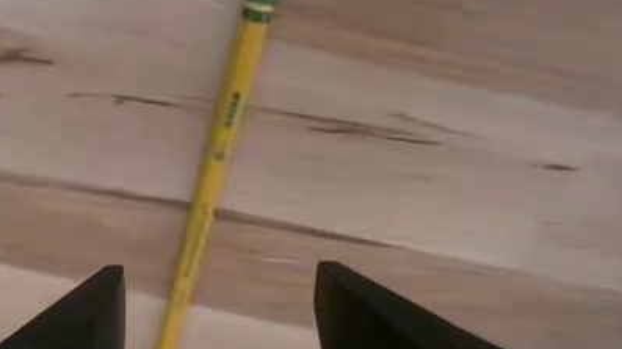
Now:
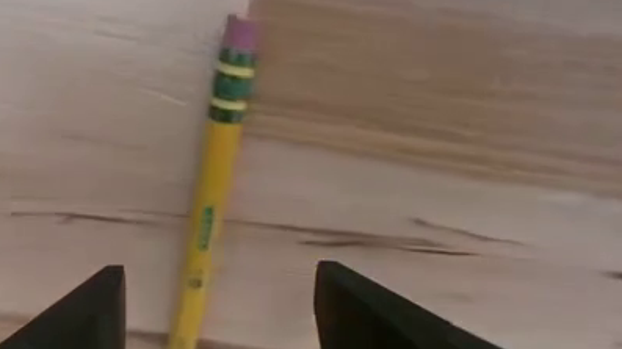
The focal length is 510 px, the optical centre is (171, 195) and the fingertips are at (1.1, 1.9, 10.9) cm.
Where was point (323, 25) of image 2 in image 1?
out of view
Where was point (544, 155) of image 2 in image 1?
[500, 63]
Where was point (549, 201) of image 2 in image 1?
[501, 101]
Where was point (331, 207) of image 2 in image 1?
[332, 99]
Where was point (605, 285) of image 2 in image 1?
[538, 173]
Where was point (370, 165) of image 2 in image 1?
[366, 65]
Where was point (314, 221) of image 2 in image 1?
[318, 111]
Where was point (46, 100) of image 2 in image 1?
out of view
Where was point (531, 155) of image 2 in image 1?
[491, 63]
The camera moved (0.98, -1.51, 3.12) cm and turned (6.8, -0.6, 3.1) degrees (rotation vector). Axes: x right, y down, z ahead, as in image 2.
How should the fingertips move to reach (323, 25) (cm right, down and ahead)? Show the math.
Same point in image 1: out of view, so can't triangulate
Depth by eye: about 9.8 cm
Right of the camera = (x - centre x) * depth / focal length = (323 - 171) * 9.8 / 510 = 2.9 cm
Down from the camera = (y - centre y) * depth / focal length = (25 - 195) * 9.8 / 510 = -3.3 cm
Offset = (right, down, depth) - fingertips = (2.9, -3.3, 9.8) - (1.1, 1.9, 10.9) = (1.8, -5.2, -1.1) cm
Between the fingers? no
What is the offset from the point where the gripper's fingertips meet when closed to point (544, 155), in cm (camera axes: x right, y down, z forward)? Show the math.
Same point in image 1: (500, 63)
Lens distortion: small
Corrected for the turn = (500, 63) rotated by (-6.8, 0.6, -3.1) degrees = (493, 108)
Parallax in x = 493 - 544 = -51 px
Pixels from centre = 493 - 171 = 322 px
Depth = (focal length * move right - pixels from centre * move ahead) / parallax = (510 * 0.98 - 322 * 3.12) / (-51) = (499.8 - 1004.64) / (-51) = -504.84 / (-51) = 9.9 cm
Right of the camera = (x - centre x) * depth / focal length = (544 - 171) * 9.9 / 510 = 7.2 cm
Down from the camera = (y - centre y) * depth / focal length = (155 - 195) * 9.9 / 510 = -0.8 cm
Offset = (right, down, depth) - fingertips = (7.2, -0.8, 9.9) - (1.1, 1.9, 10.9) = (6.1, -2.7, -1.0) cm
Between the fingers? no
